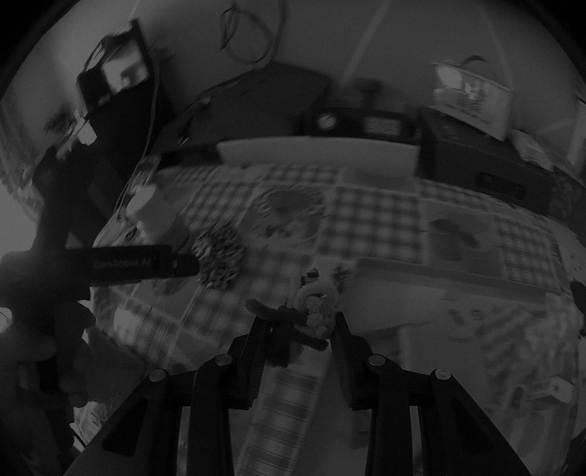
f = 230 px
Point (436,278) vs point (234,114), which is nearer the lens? Point (436,278).
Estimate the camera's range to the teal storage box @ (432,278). 19 centimetres.
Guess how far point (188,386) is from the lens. 6 centimetres.
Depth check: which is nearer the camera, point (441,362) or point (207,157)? Point (441,362).
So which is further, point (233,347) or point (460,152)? Point (460,152).
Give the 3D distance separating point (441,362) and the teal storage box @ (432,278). 9 centimetres.
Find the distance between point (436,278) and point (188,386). 22 centimetres.
